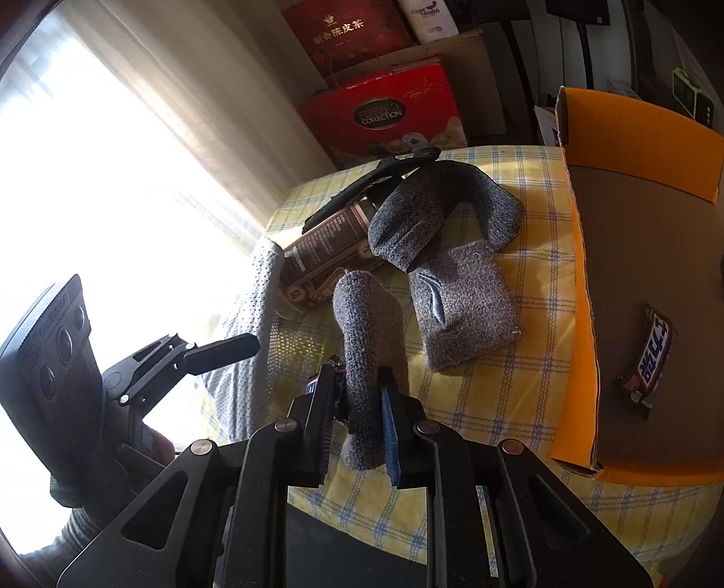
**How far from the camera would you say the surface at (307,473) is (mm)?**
64 mm

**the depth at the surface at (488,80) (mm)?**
401 mm

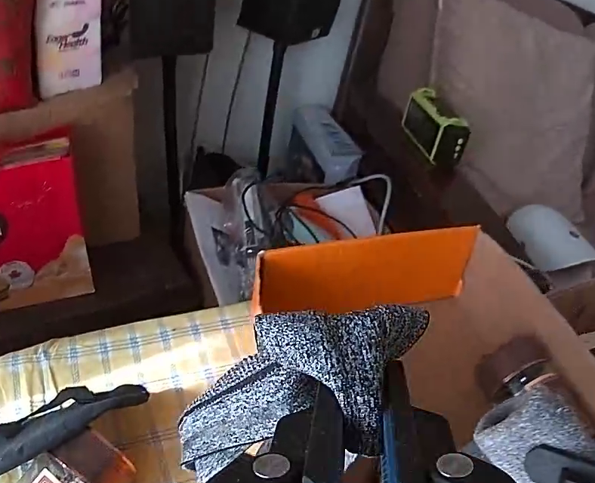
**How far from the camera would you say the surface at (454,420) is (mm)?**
382 mm

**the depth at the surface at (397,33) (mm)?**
960 mm

